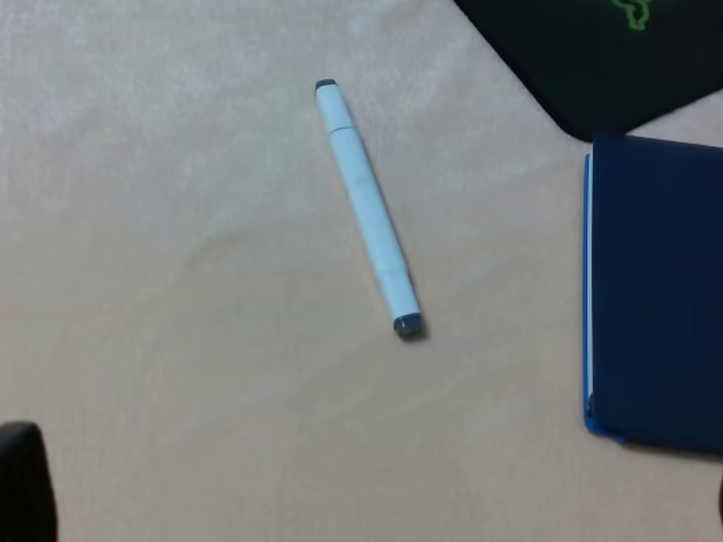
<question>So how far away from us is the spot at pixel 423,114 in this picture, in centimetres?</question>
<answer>44.9</answer>
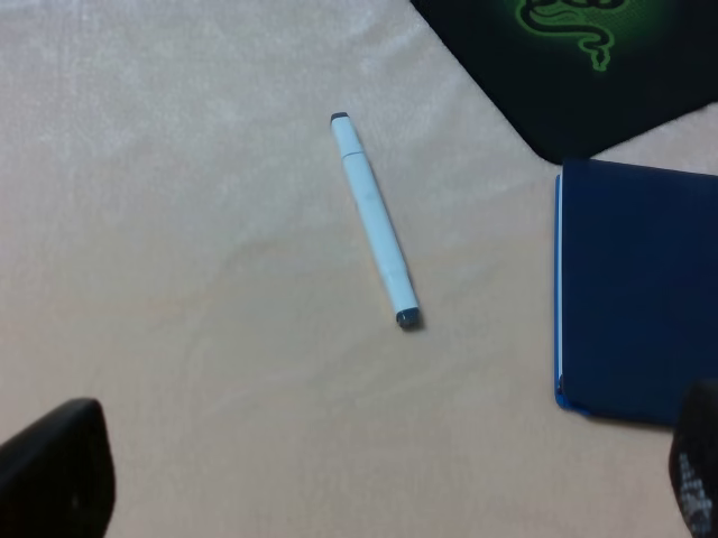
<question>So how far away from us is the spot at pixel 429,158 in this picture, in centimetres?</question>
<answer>44.2</answer>
